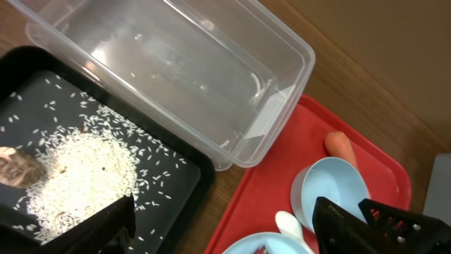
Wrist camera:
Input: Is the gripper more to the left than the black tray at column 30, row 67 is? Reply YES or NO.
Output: NO
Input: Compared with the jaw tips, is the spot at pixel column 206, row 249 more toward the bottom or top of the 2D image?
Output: bottom
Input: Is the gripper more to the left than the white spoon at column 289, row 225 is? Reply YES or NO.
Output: YES
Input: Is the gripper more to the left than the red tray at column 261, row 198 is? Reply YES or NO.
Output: YES
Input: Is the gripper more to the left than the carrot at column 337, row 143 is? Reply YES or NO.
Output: YES
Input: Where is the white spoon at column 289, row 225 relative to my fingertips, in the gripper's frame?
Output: right 9.3 cm, down 20.3 cm and forward 16.7 cm
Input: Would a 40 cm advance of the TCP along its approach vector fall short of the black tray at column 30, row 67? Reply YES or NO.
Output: NO
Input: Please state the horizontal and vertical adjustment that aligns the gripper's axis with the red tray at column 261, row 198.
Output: right 5.2 cm and down 17.0 cm
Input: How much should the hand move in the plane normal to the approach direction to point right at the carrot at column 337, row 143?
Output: right 17.7 cm and down 11.0 cm
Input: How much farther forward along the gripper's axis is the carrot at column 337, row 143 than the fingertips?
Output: about 24.4 cm
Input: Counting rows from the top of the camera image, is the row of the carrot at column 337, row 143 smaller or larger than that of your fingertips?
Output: smaller
